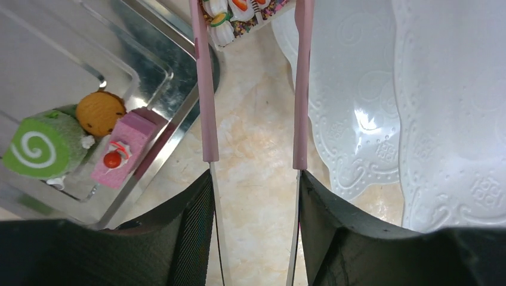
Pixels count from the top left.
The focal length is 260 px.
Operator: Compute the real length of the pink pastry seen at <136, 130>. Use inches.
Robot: 3.2
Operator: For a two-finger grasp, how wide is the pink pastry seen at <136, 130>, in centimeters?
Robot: 3.0
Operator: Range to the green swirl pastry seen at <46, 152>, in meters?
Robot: 0.220
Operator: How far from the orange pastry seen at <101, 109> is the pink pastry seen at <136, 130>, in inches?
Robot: 1.9
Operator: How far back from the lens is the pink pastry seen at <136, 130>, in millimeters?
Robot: 221
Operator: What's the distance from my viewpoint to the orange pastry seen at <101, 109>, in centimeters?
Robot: 23.7
